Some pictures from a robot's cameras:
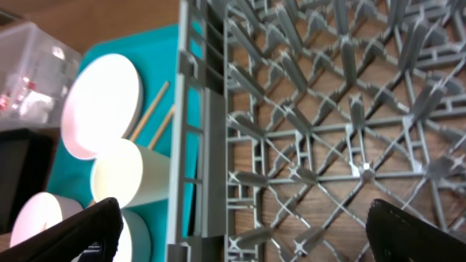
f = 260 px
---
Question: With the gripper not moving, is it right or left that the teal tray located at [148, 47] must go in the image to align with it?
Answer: right

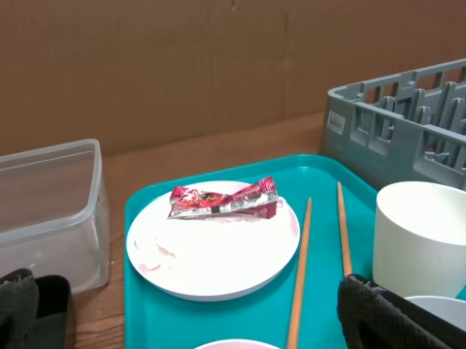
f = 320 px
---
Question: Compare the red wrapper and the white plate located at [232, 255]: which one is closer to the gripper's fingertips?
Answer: white plate

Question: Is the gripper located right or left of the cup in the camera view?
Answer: left

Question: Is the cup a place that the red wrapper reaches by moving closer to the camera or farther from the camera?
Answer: closer

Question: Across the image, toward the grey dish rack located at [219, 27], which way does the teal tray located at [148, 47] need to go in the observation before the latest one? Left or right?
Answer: right

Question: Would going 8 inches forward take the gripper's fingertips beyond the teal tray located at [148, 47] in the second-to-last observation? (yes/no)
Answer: No

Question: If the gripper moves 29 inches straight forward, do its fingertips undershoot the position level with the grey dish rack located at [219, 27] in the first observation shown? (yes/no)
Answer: No

